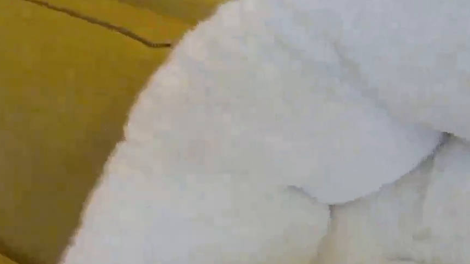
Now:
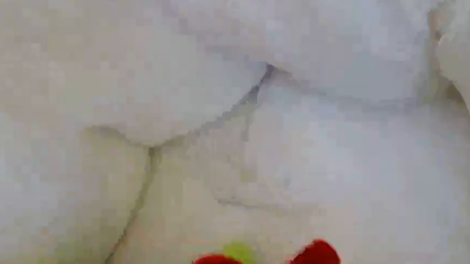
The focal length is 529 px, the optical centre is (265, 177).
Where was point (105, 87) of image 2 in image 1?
[304, 152]
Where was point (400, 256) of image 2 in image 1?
out of view
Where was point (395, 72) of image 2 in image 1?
out of view
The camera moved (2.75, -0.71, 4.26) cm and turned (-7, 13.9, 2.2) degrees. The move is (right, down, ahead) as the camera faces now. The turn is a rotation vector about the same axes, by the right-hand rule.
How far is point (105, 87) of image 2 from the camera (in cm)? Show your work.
In image 1: (304, 152)
Lens distortion: small
Without the rotation = (304, 152) rotated by (7, -13.9, -2.2) degrees = (172, 87)
Disparity in x = 172 - 105 = 67 px
Pixels from centre = 172 - 265 = -93 px
Depth = (focal length * move right - pixels from centre * move ahead) / disparity = (529 * 2.75 - (-93) * 4.26) / 67 = (1454.75 - (-396.18)) / 67 = 1850.93 / 67 = 27.6 cm
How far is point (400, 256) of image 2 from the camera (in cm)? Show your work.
In image 1: out of view, so can't triangulate
Depth ≈ 30.0 cm
